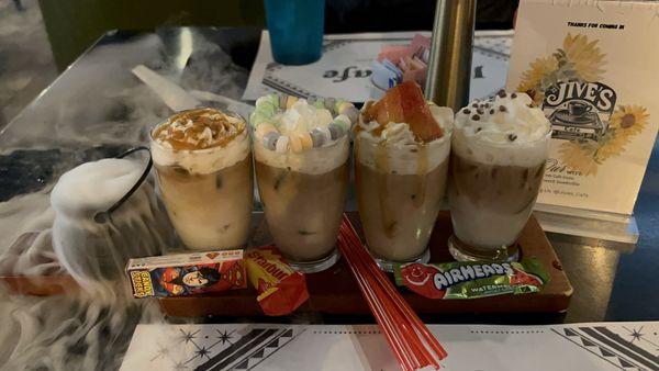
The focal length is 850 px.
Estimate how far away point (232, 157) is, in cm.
50.4
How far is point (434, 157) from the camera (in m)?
0.493
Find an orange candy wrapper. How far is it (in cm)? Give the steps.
Location: (275, 281)
Edge pixels: (254, 249), (293, 310)
Apparent span = √((293 − 254)² + (310 − 249)²) = 72 px
Real span ≈ 4.4 cm
Depth = focal length × real span / apparent span = 850 × 4.4 / 72 = 51.9 cm
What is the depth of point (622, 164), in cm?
56.2
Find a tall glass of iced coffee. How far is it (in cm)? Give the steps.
Location: (401, 172)
Edge pixels: (390, 269), (408, 82)
Apparent span = √((408 − 390)² + (269 − 82)²) = 188 px
Real span ≈ 11.1 cm
Depth = focal length × real span / apparent span = 850 × 11.1 / 188 = 50.2 cm
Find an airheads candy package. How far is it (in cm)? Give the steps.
Location: (471, 278)
Edge pixels: (395, 279), (548, 277)
Apparent span = √((548 − 395)² + (279 − 277)²) = 153 px
Real span ≈ 9.2 cm
Depth = focal length × real span / apparent span = 850 × 9.2 / 153 = 51.1 cm
